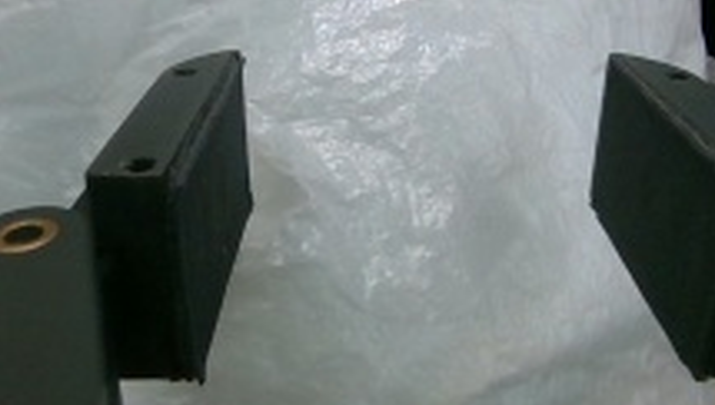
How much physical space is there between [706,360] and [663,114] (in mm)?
30

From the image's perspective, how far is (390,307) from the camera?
5.40 inches

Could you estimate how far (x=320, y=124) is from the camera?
14.0 cm

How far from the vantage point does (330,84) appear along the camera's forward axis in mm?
142

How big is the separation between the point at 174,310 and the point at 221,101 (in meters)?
0.027

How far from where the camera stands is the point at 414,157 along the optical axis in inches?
5.60

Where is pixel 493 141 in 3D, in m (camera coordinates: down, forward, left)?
(-0.013, 0.147, -0.028)

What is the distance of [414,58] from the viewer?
0.476 feet

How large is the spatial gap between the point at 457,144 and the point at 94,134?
7.0cm

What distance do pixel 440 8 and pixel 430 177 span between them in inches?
1.44

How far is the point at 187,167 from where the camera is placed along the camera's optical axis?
0.257ft

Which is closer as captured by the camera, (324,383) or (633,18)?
(324,383)

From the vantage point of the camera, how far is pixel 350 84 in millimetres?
142

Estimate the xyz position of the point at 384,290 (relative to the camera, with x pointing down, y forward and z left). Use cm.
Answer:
(1.6, 13.7, -0.5)

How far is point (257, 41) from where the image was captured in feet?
0.474

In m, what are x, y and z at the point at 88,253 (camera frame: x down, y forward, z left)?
(0.005, 0.070, 0.025)

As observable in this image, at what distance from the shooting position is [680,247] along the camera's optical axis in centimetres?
8.8
